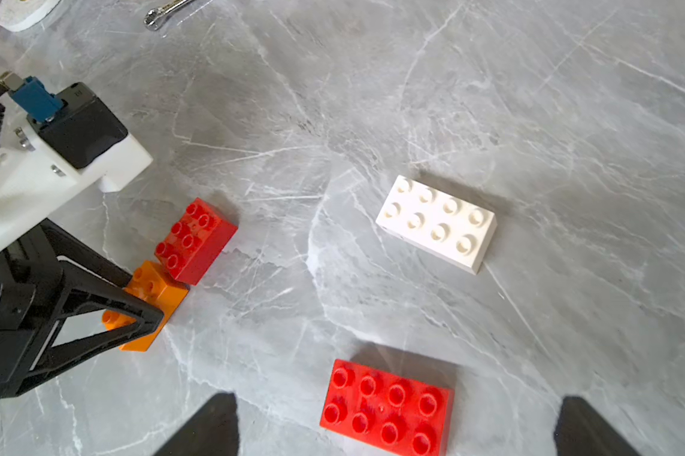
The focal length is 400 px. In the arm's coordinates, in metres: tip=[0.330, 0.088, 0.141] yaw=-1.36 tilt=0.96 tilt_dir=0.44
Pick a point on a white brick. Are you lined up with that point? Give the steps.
White brick: pixel (433, 220)
Spot straight below the gripper: (479, 410)
Error right in the picture ≈ -0.016 m
Error up in the picture ≈ 0.090 m
Picture right, in the arm's axes = (cos(yaw), sin(yaw)) = (cos(-1.36), sin(-1.36)) = (0.209, -0.978)
Picture up, in the arm's axes = (-sin(yaw), cos(yaw)) = (0.978, 0.209)
Move = error right × picture right + error up × picture up = -0.016 × (0.209, -0.978) + 0.090 × (0.978, 0.209) = (0.085, 0.034) m
New position = tip + move = (0.330, 0.088) + (0.085, 0.034) = (0.415, 0.122) m
Length of the move = √(0.085² + 0.034²) = 0.092 m
Lined up (within 0.02 m)? 0.092 ≥ 0.02, so no
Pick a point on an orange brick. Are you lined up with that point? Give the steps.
Orange brick: pixel (149, 285)
Spot straight below the gripper: (479, 410)
Error right in the picture ≈ -0.218 m
Error up in the picture ≈ 0.069 m
Picture right, in the arm's axes = (cos(yaw), sin(yaw)) = (cos(-1.36), sin(-1.36)) = (0.209, -0.978)
Picture up, in the arm's axes = (-sin(yaw), cos(yaw)) = (0.978, 0.209)
Move = error right × picture right + error up × picture up = -0.218 × (0.209, -0.978) + 0.069 × (0.978, 0.209) = (0.022, 0.228) m
New position = tip + move = (0.330, 0.088) + (0.022, 0.228) = (0.352, 0.316) m
Length of the move = √(0.022² + 0.228²) = 0.229 m
Lined up (within 0.02 m)? 0.229 ≥ 0.02, so no
